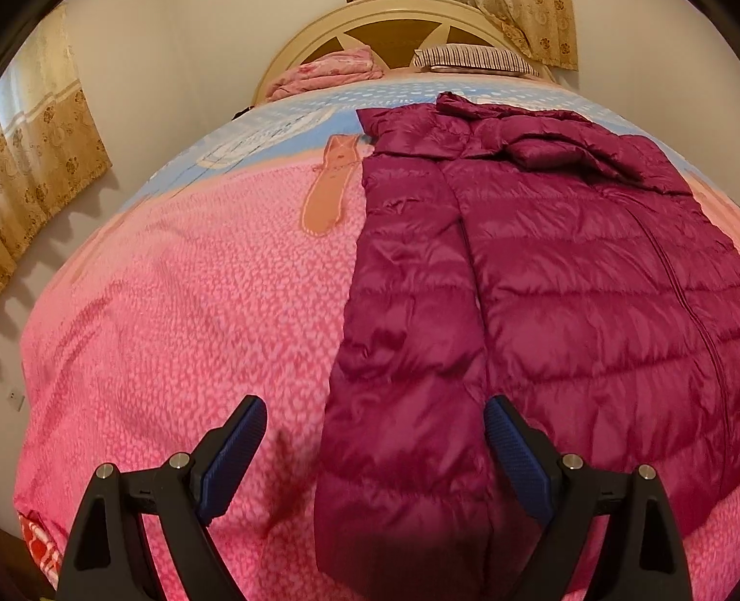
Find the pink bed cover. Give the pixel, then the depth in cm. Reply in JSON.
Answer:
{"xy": [176, 297], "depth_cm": 20.6}

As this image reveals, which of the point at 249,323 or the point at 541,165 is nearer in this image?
the point at 249,323

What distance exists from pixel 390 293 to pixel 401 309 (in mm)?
12

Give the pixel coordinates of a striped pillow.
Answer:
(477, 60)

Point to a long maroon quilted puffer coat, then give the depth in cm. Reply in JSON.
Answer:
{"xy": [564, 297], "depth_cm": 13.1}

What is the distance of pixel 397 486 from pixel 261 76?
2172mm

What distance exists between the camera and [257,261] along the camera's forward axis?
0.22m

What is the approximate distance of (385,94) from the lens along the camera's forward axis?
67.2cm

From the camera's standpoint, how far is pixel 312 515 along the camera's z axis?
10.4 cm

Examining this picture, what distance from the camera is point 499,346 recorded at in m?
0.12

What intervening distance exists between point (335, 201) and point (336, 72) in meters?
1.30

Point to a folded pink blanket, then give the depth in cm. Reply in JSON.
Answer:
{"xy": [322, 71], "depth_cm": 109.3}

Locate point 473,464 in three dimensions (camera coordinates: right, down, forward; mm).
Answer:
(39, 61, 94)

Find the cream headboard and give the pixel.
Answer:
(395, 25)

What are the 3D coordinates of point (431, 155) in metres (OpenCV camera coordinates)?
(0.059, -0.141, 0.261)

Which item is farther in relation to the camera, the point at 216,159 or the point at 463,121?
the point at 216,159

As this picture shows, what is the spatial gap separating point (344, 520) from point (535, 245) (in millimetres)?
177

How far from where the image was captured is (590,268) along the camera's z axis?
0.14 meters

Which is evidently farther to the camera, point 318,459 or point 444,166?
point 444,166

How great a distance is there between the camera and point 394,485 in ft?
0.31

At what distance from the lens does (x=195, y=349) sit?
16.8 centimetres

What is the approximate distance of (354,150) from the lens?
1.154 feet
